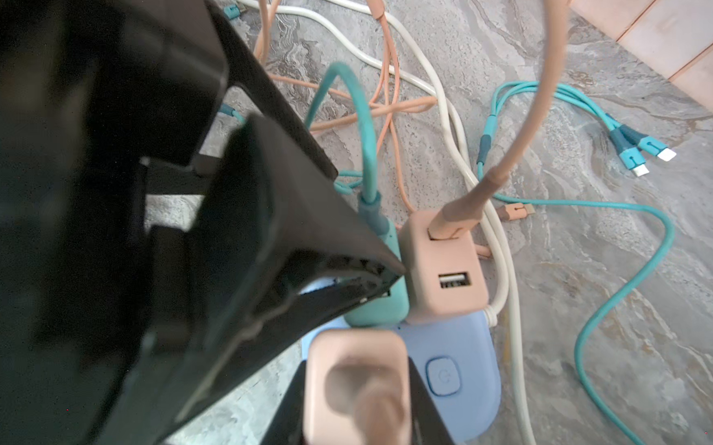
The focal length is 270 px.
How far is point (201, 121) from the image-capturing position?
0.045 metres

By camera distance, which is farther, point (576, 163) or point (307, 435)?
point (576, 163)

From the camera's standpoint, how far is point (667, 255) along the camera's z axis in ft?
0.662

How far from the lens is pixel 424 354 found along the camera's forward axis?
12.5cm

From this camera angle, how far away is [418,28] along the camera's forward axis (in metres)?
0.282

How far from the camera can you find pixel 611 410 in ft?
0.536

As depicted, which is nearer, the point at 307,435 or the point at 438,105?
the point at 307,435

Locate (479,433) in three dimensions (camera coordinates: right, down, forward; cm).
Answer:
(5.4, 8.7, 12.3)

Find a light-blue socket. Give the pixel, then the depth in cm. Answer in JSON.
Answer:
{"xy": [462, 420], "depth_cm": 12.2}

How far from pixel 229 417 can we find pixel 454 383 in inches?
4.78

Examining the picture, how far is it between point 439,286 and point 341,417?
5.6 centimetres

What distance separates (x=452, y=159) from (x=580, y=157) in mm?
107

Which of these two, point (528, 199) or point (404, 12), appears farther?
point (404, 12)

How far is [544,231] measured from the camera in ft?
0.666

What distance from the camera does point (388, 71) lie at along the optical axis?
0.811 feet

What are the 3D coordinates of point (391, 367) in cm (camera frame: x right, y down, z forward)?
(0.8, 3.3, 6.7)

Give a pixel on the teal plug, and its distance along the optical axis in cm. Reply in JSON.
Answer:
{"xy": [377, 310], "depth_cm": 10.0}

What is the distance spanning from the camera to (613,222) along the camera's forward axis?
20.9cm

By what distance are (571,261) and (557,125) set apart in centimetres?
11.7

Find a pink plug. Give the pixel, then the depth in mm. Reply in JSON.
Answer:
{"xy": [356, 394], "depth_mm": 65}
